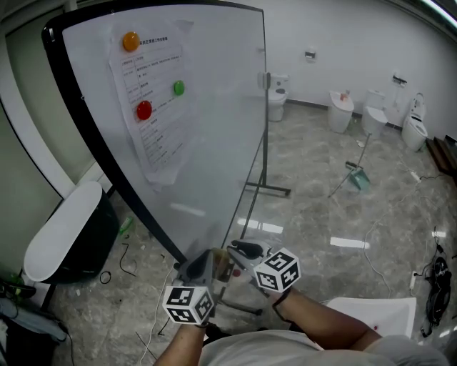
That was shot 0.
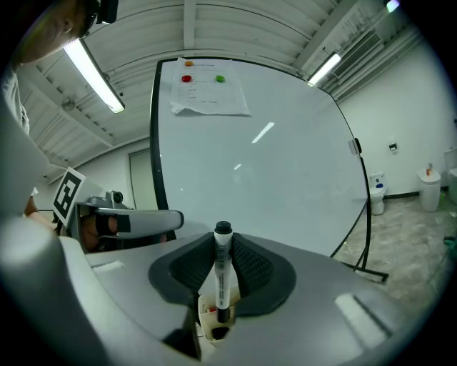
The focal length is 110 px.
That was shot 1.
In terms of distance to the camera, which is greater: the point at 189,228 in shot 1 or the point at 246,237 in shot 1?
point at 189,228 in shot 1
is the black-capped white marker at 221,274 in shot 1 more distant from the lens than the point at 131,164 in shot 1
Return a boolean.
false
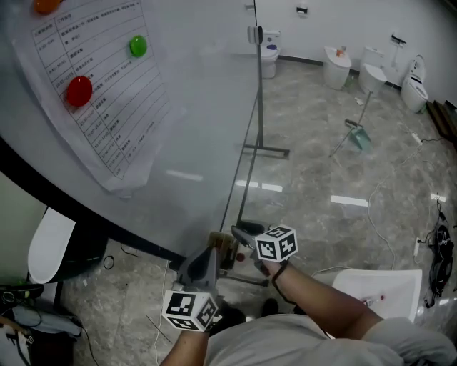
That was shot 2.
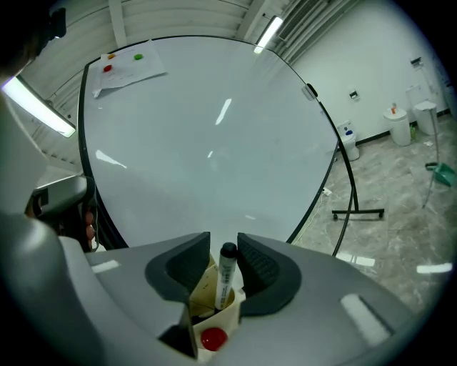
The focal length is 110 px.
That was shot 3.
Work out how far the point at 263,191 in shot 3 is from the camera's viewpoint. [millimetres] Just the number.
236
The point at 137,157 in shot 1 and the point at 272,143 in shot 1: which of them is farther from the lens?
point at 137,157 in shot 1
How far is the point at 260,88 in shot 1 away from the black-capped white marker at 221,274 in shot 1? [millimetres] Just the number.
500
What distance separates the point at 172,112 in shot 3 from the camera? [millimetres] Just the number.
187
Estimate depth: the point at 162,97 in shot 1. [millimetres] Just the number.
223
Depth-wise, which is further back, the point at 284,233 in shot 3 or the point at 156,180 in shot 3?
point at 284,233 in shot 3
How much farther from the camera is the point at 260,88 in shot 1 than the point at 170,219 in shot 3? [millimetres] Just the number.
149
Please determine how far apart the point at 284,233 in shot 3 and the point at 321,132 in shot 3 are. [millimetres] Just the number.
565
